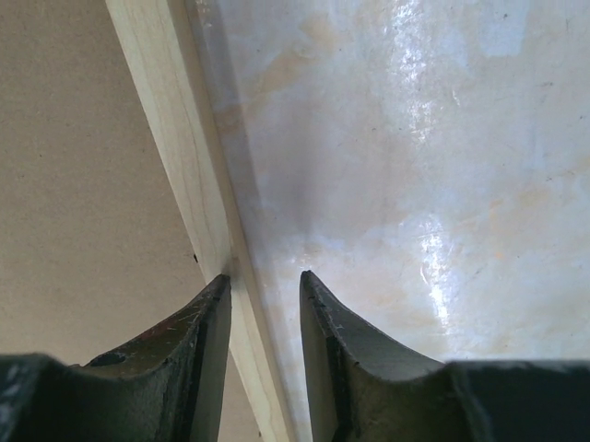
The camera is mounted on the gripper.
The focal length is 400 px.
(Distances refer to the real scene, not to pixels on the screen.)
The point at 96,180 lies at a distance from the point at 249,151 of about 0.05 meters.
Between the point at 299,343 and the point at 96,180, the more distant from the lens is the point at 299,343.
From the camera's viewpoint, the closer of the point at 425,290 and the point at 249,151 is the point at 249,151.
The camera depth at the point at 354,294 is 0.17 meters.
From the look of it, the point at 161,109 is 0.12 meters from the camera.
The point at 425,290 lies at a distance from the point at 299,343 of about 0.07 meters.
